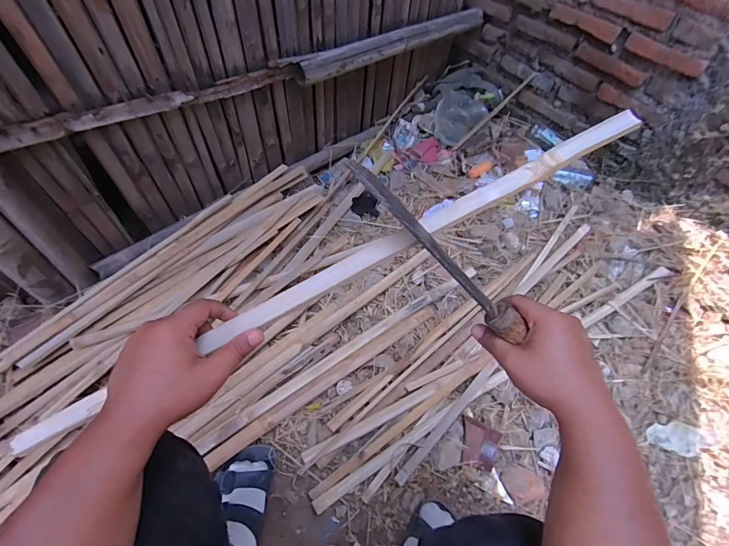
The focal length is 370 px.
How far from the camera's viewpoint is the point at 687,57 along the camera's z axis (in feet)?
3.47

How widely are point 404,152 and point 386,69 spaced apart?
0.924ft

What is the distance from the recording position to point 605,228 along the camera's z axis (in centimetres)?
116.7

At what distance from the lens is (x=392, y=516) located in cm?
70.9

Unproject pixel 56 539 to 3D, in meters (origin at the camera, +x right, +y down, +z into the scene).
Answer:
(-0.212, 0.184, 0.249)

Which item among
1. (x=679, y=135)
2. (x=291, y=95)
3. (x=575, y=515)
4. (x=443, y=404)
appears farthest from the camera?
(x=679, y=135)

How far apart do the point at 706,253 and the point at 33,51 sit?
167.4cm

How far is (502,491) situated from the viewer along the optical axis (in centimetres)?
71.9

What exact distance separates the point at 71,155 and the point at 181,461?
0.69 metres

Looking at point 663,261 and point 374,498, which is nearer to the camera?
point 374,498

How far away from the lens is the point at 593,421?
31.1 cm

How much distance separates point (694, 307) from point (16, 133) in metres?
1.58

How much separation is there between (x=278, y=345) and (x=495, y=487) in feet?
1.76

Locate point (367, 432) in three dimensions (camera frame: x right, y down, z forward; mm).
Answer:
(5, 333, 765)

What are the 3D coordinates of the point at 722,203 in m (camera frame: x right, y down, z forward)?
(1.113, -0.216, 1.174)

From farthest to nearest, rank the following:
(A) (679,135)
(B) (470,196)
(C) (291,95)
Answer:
(A) (679,135) > (C) (291,95) > (B) (470,196)

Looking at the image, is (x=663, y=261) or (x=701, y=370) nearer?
(x=701, y=370)

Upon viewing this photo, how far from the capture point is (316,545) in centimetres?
67.8

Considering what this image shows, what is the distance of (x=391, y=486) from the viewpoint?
0.72 m

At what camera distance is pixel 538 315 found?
1.200 feet

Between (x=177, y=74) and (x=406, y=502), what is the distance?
997 millimetres

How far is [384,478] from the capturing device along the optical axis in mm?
724

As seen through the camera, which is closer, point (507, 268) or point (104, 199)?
point (104, 199)
